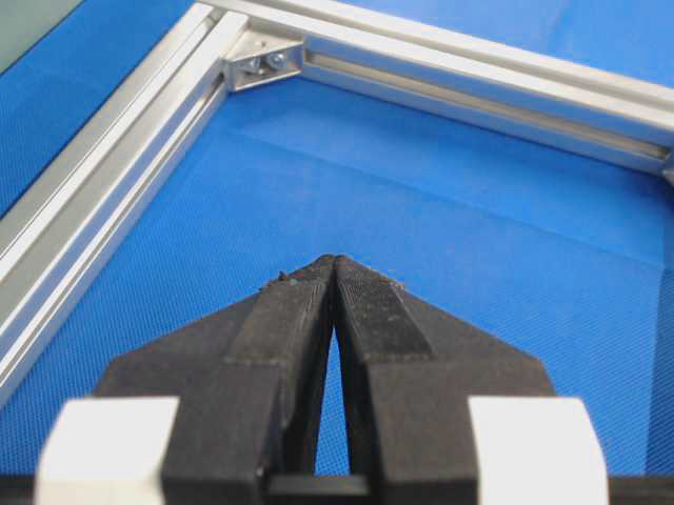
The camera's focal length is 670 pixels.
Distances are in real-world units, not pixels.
Measure the spot at pixel column 361, row 32 to the spot at pixel column 533, row 248, straight line.

about 0.125m

Is the spot at pixel column 95, row 56 set back farther from the camera than the spot at pixel column 508, row 386? Reply YES or NO.

YES

Camera distance of the spot at pixel column 601, row 425?

about 0.229m

is the spot at pixel column 232, row 24 closer than 0.8m to the camera
Reply YES or NO.

YES

The spot at pixel column 361, row 32 is how far from the camera?

about 0.307m

Quick one: depth of the spot at pixel column 491, row 96?

about 0.302m

